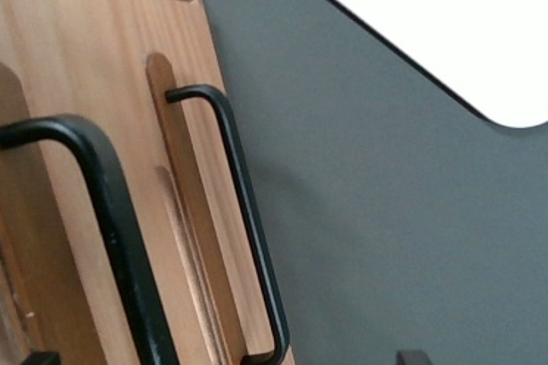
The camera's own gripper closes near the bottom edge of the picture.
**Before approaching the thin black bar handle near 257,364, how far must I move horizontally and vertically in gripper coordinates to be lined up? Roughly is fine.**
1 centimeter right and 8 centimeters down

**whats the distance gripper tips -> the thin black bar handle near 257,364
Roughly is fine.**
18 centimeters

